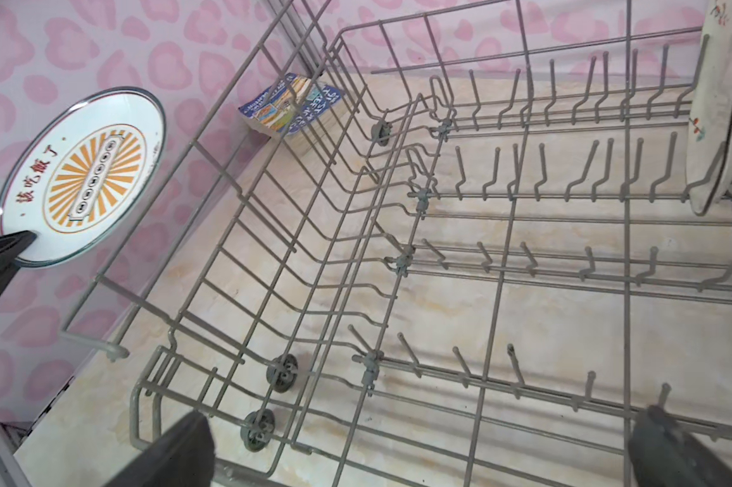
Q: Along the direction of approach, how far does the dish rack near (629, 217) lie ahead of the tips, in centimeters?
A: 30.0
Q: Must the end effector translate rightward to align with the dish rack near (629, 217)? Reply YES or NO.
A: YES
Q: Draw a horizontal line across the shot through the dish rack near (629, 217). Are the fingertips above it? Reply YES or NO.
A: NO
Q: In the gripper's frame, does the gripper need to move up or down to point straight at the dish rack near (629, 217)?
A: down
